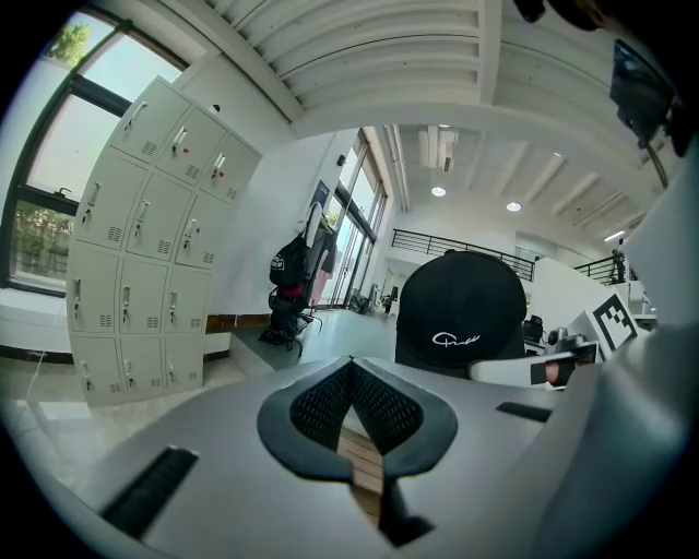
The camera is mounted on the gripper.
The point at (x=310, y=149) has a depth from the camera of 185 cm.
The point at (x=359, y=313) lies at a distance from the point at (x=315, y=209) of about 394 cm.
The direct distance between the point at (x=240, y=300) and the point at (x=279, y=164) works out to 158 cm.
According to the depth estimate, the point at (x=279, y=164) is 155 cm from the camera.
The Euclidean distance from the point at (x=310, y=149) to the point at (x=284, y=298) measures 197 cm.
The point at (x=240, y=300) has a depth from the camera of 161 cm.
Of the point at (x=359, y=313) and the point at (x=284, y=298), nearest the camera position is the point at (x=284, y=298).
